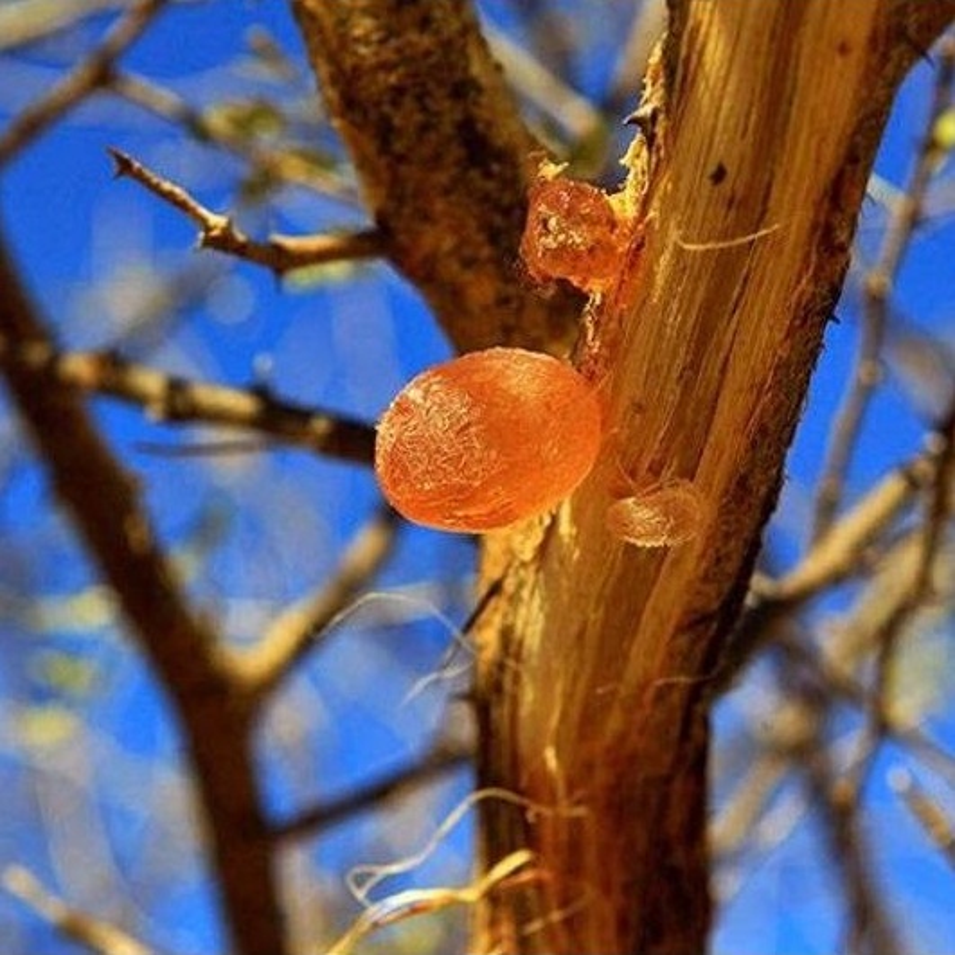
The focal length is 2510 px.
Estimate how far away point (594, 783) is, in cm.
41.0
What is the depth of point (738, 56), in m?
0.314
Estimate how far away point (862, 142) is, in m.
0.322
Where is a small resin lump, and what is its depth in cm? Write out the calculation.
Position in the image: (488, 439)
Opposite edges: (378, 475), (597, 403)
Span in the image = sqrt((597 - 378)^2 + (475 - 403)^2) = 231 px
Physical span: about 3.0 cm
Depth = focal length * physical span / span in the image = 2510 * 3.0 / 231 = 32.6 cm
